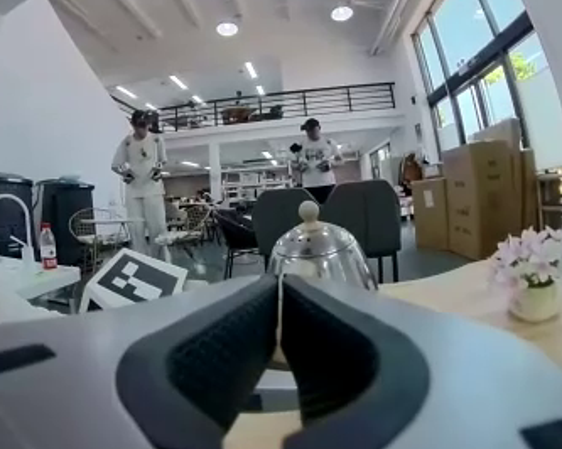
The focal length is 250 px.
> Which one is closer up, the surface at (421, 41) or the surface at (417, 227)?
the surface at (417, 227)
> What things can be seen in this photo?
There are two people in caps, chairs, a kettle, cardboard boxes, potted flowers, a bottle, a black-and-white marker, black bins, a railing and large windows.
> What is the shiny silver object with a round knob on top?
A metal kettle
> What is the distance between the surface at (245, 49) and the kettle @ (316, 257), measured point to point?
23.6 feet
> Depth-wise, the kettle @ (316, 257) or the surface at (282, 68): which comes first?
the kettle @ (316, 257)
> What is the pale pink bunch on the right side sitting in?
A small pot
